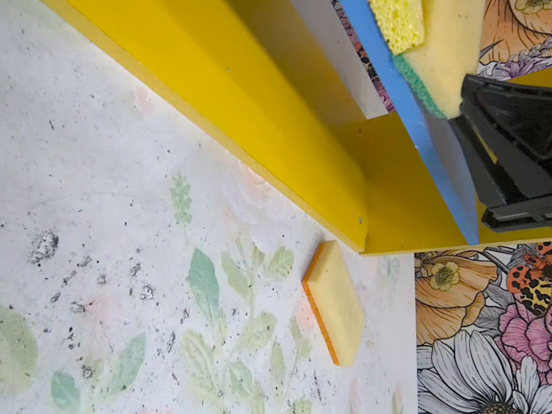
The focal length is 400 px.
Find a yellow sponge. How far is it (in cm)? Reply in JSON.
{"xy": [329, 288], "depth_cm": 42.5}
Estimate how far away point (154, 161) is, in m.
0.266
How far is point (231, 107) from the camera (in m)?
0.323
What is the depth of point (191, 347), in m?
0.274
